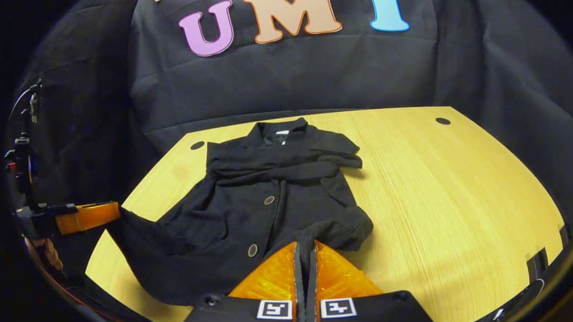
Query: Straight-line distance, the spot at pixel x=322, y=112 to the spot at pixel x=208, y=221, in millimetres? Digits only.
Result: 678
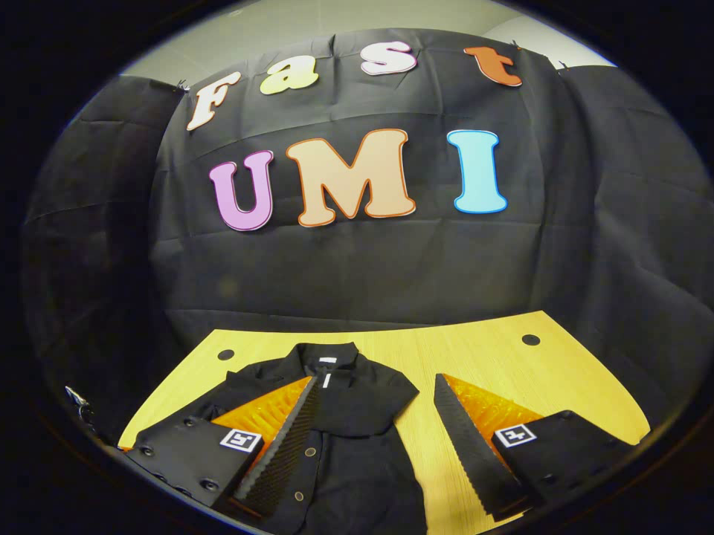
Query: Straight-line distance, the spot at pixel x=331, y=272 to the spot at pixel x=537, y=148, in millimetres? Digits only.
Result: 803
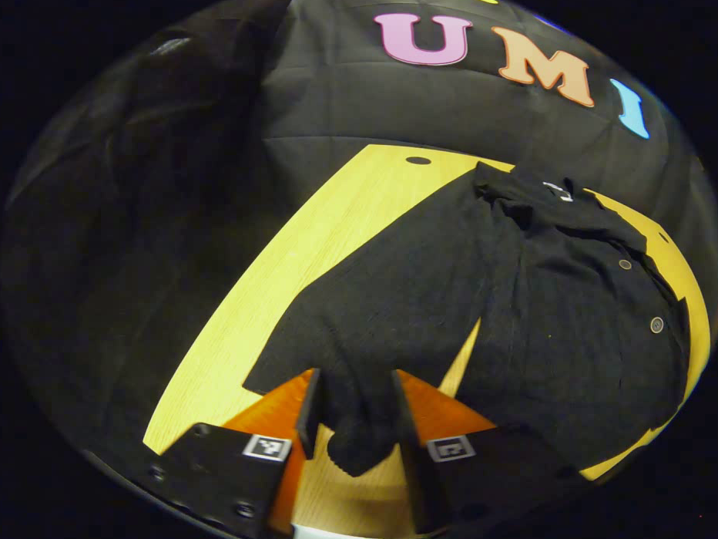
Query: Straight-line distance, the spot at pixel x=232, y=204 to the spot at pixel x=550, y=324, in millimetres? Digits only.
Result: 716
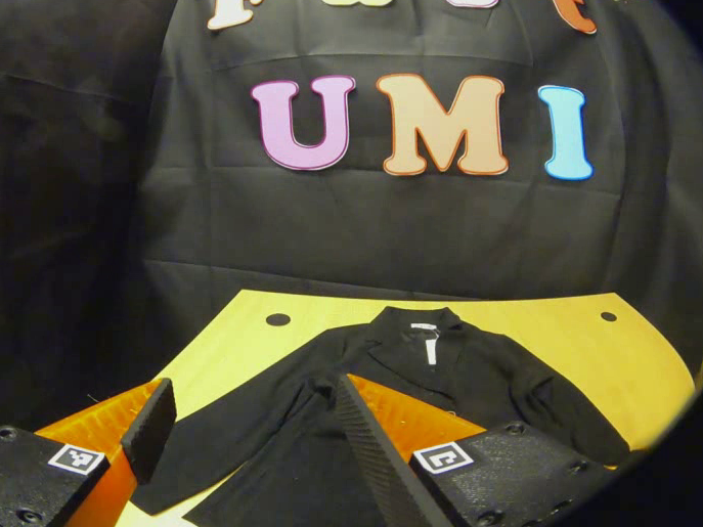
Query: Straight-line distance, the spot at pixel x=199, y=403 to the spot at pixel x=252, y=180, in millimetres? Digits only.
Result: 705
